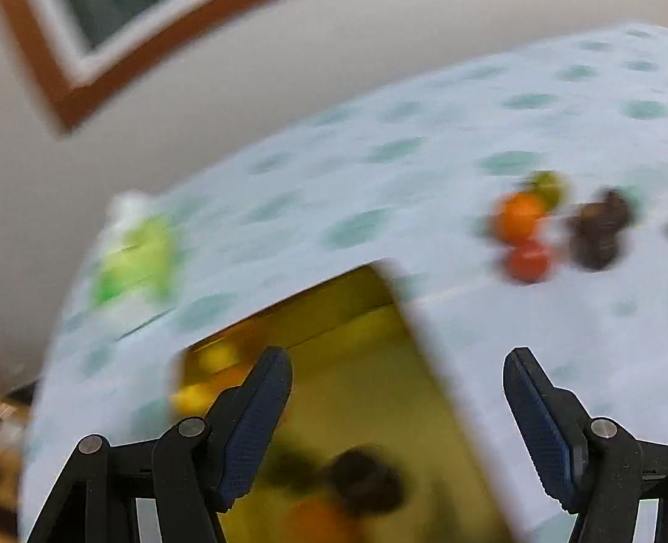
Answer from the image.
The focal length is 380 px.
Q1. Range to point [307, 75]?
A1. 73 centimetres

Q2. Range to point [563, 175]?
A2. 29 centimetres

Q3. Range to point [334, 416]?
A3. 24 centimetres

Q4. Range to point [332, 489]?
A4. 18 centimetres

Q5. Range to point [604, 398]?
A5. 17 centimetres

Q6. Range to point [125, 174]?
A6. 83 centimetres

